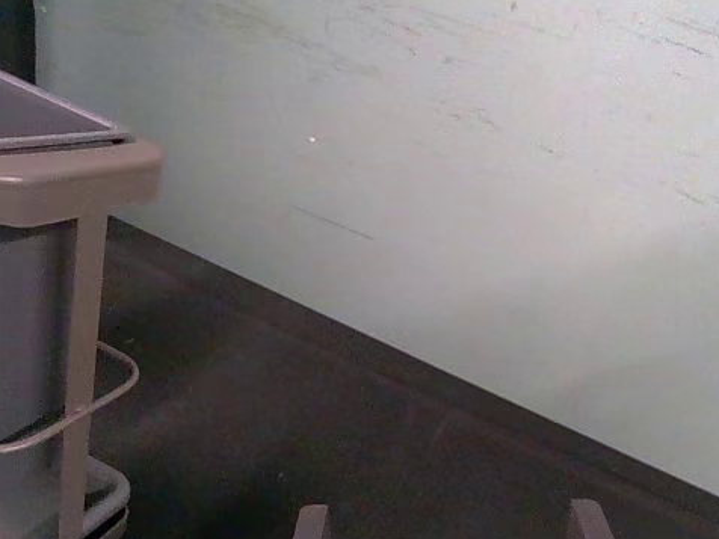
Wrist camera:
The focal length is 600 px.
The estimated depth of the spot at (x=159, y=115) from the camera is 0.798 m.
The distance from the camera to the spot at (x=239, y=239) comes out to 0.812 m.
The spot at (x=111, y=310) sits 0.383 m from the camera.
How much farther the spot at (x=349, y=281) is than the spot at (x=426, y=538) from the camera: 0.483 m.
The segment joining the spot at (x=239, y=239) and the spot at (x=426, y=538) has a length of 0.587 m.
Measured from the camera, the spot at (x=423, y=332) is 0.748 m away.
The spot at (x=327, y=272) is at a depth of 0.776 m.
